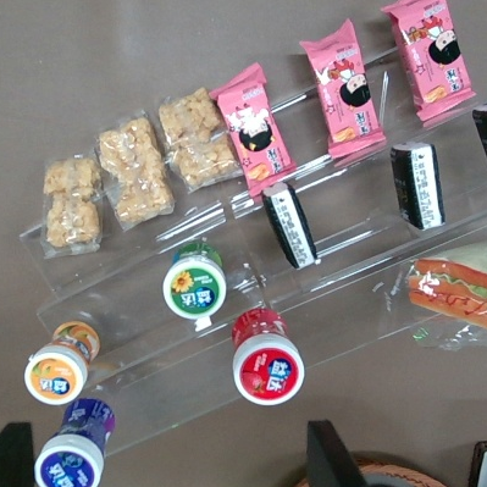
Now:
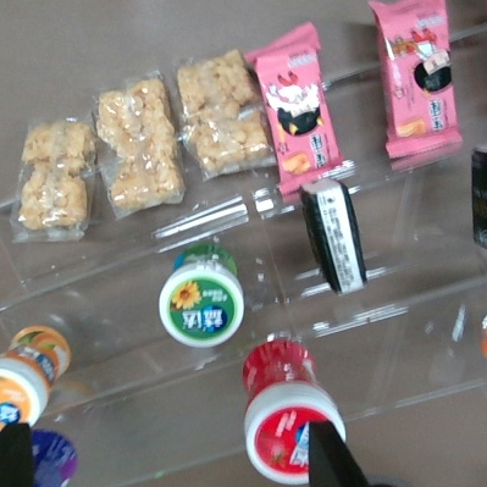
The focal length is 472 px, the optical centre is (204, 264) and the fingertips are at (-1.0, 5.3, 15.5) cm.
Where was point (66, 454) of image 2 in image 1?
[106, 413]
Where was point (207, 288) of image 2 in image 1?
[196, 275]
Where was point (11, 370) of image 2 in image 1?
[59, 353]
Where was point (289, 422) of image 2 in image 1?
[263, 360]
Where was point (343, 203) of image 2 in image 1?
[291, 200]
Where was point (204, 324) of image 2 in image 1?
[198, 301]
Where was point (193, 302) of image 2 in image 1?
[188, 286]
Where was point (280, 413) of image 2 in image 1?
[255, 354]
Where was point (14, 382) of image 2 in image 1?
[62, 361]
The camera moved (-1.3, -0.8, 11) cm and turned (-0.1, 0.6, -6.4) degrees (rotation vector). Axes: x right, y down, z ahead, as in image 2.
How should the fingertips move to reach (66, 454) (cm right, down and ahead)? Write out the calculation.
Same point in image 1: (106, 413)
Lens distortion: small
With the camera's turn undone = (106, 413) rotated by (0.1, -0.6, 6.4) degrees = (85, 400)
Parallax in y = 400 - 454 = -54 px
Pixels from centre = 400 - 264 = 136 px
Depth = (focal length * move down - pixels from centre * move ahead) / parallax = (472 * (-0.8) - 136 * 11) / (-54) = (-377.6 - 1496) / (-54) = -1873.6 / (-54) = 34.7 cm
Right of the camera ≈ -10.2 cm
Down from the camera ≈ 14.2 cm
From the fingertips = (right, down, depth) - fingertips = (-10.2, 14.2, 34.7) - (-1.0, 5.3, 15.5) = (-9.2, 8.9, 19.2) cm
Between the fingers? no
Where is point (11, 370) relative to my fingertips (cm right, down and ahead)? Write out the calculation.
Same point in image 1: (59, 353)
Lens distortion: small
With the camera's turn undone = (59, 353) rotated by (0.1, -0.6, 6.4) degrees = (45, 335)
Parallax in y = 335 - 370 = -35 px
Pixels from centre = 335 - 264 = 71 px
Depth = (focal length * move down - pixels from centre * move ahead) / parallax = (472 * (-0.8) - 71 * 11) / (-35) = (-377.6 - 781) / (-35) = -1158.6 / (-35) = 33.1 cm
Right of the camera = (x - centre x) * depth / focal length = (11 - 204) * 33.1 / 472 = -13.5 cm
Down from the camera = (y - centre y) * depth / focal length = (370 - 264) * 33.1 / 472 = 7.4 cm
From the fingertips = (right, down, depth) - fingertips = (-13.5, 7.4, 33.1) - (-1.0, 5.3, 15.5) = (-12.5, 2.1, 17.6) cm
Between the fingers? no
